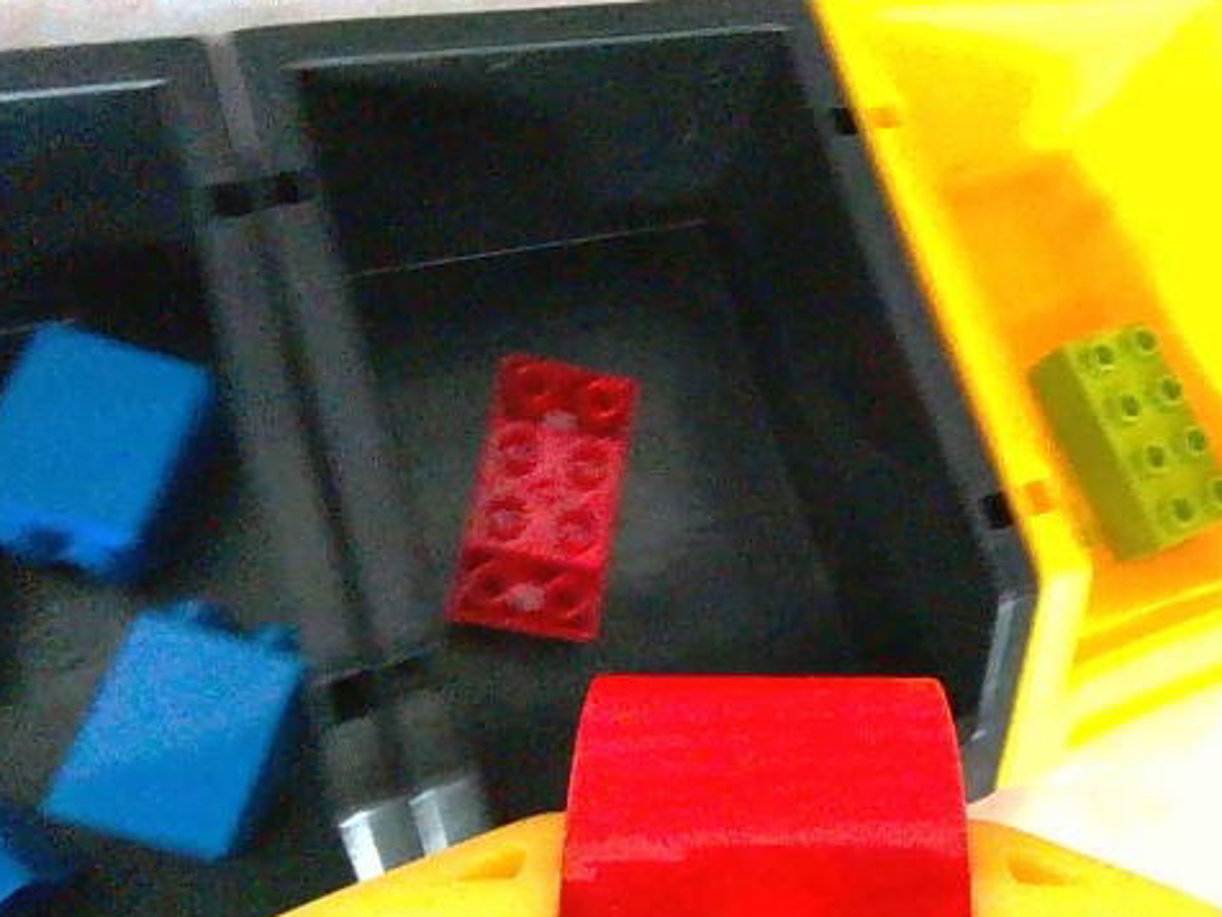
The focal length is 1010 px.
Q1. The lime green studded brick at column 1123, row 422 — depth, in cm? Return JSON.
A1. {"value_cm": 28}

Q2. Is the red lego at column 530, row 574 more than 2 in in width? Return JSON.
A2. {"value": false}

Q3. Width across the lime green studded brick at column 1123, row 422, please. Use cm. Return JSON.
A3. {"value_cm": 4}

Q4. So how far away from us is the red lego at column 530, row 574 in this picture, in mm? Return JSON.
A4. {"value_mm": 226}

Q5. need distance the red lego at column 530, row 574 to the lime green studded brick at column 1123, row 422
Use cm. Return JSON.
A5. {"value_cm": 17}

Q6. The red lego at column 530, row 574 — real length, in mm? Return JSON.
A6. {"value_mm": 63}

